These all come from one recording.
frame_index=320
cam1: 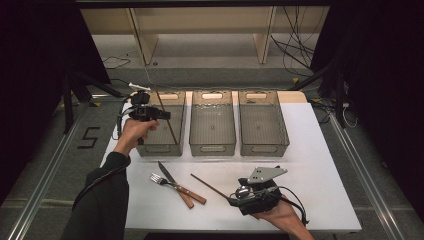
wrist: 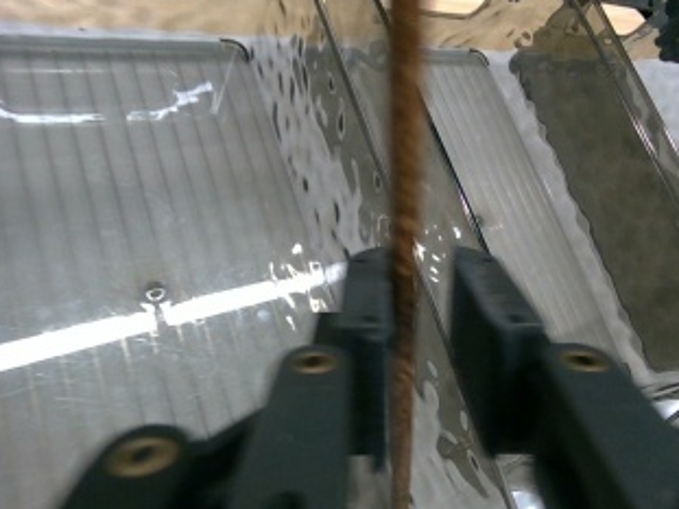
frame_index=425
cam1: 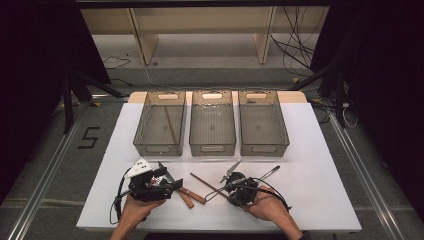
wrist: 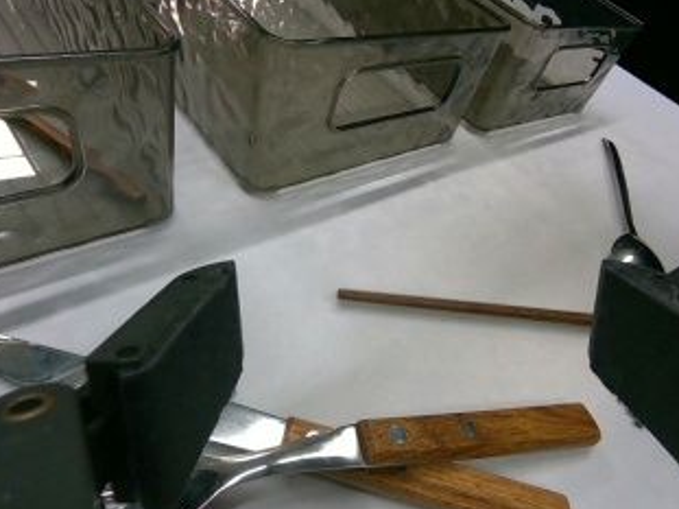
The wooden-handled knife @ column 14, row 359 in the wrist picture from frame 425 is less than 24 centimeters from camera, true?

Yes

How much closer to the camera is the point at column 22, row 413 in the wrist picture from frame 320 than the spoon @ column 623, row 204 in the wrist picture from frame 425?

13.0 centimeters

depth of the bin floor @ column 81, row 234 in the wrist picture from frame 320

19.7 centimeters

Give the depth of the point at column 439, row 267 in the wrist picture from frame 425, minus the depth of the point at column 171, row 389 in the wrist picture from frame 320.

3.4 centimeters

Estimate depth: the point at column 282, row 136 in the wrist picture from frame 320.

24.0 centimeters

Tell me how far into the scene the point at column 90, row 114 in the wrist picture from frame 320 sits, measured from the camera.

21.8 centimeters

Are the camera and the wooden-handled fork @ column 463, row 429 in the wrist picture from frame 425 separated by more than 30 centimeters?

No

